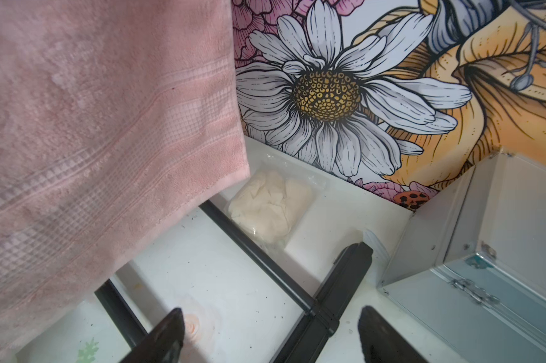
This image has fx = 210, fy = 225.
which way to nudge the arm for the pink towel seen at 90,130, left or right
Confirmed: left.
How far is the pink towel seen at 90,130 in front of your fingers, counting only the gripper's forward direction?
2.7 inches forward.
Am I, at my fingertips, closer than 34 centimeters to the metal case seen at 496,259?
Yes.
